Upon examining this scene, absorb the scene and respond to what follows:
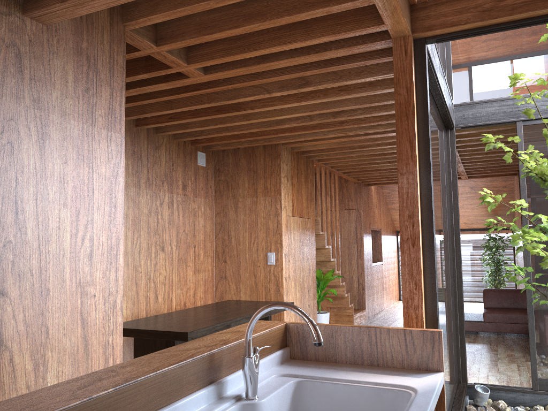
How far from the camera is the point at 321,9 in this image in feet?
7.09

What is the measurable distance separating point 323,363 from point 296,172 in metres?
3.79

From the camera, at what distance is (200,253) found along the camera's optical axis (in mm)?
5000

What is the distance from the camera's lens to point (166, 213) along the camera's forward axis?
14.8 ft

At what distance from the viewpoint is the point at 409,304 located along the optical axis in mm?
2350

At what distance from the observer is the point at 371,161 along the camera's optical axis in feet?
19.9

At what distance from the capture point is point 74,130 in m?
1.97

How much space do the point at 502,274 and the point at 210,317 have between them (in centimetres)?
782

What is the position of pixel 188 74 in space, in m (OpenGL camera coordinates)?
(-0.58, 0.82, -2.93)

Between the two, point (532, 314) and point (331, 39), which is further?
point (532, 314)

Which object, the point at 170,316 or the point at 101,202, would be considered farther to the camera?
the point at 170,316

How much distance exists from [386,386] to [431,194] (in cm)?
122

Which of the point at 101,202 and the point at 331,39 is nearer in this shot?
the point at 101,202

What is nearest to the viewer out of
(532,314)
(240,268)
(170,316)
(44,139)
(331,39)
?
(44,139)

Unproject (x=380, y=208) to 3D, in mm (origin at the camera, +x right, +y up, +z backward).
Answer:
(1922, -15, -9264)

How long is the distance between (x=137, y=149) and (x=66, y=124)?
7.52ft

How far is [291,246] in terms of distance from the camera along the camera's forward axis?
202 inches

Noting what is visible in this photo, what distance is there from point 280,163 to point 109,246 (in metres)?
3.04

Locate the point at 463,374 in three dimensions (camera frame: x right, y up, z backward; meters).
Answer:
(1.59, -1.45, -4.14)

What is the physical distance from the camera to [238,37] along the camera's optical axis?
2652mm

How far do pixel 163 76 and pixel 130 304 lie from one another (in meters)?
1.97

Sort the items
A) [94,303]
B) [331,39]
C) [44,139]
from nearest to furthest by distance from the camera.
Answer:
[44,139] → [94,303] → [331,39]

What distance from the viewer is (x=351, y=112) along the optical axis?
3952 mm
